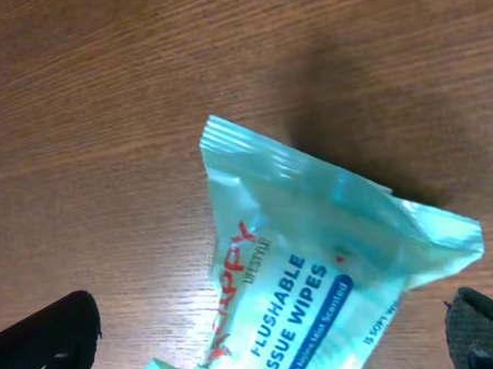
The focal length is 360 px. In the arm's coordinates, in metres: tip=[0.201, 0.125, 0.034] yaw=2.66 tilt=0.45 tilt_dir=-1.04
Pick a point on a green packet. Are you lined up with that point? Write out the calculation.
Green packet: pixel (329, 245)
Going straight down, the gripper lands at: (278, 310)
Offset right in the image ≈ 0.012 m
Offset up in the image ≈ 0.020 m
Image right, in the arm's axes = (cos(yaw), sin(yaw)) = (cos(2.66), sin(2.66)) = (-0.886, 0.463)
Image up, in the arm's axes = (-sin(yaw), cos(yaw)) = (-0.463, -0.886)
Move = offset right × image right + offset up × image up = 0.012 × (-0.886, 0.463) + 0.020 × (-0.463, -0.886) = (-0.020, -0.012) m
Goal = tip + move = (0.201, 0.125) + (-0.020, -0.012) = (0.181, 0.113) m
Length of the move = √((-0.020)² + (-0.012)²) = 0.023 m
Lined up (within 0.02 m)? 0.023 ≥ 0.02, so no
